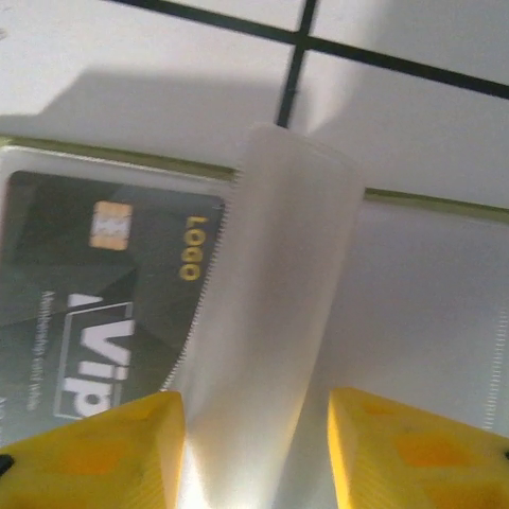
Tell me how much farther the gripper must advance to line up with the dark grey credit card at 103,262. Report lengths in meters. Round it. 0.02 meters
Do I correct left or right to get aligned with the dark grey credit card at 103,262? left
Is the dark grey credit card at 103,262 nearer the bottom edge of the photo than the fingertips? no
